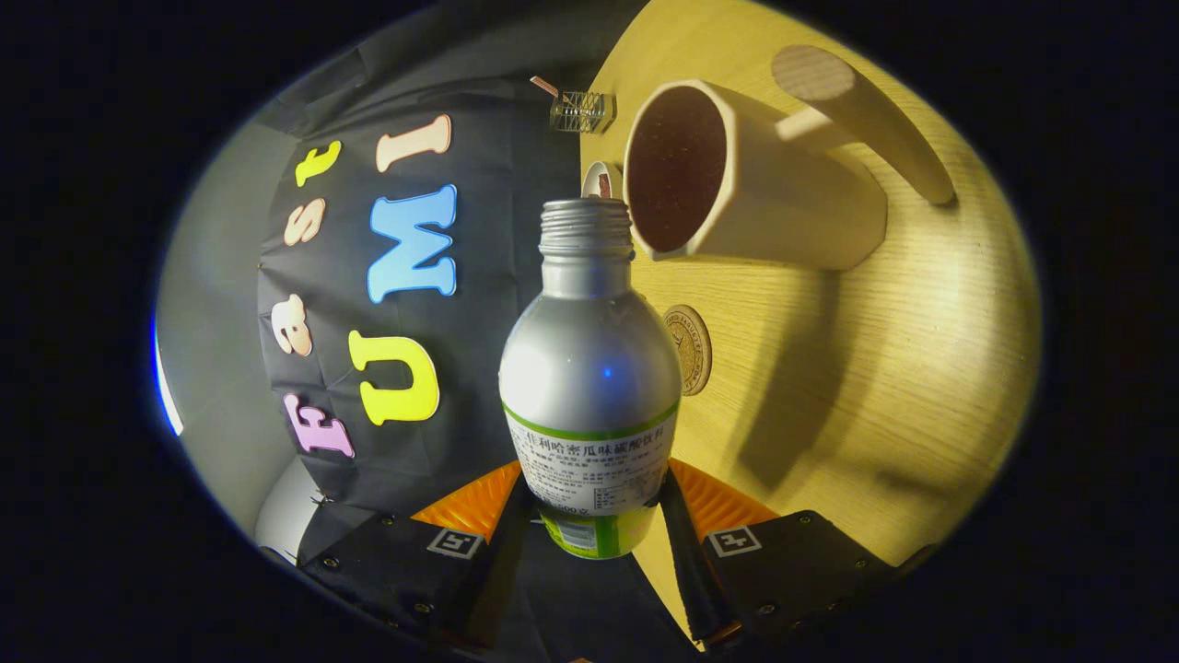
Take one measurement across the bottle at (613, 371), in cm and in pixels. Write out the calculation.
Real size ≈ 5.7 cm
Edge pixels: (501, 400), (677, 356)
Apparent size = √((677 − 501)² + (400 − 356)²) = 181 px
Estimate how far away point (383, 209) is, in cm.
61.4
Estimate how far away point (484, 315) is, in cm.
72.9
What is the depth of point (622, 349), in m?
0.081
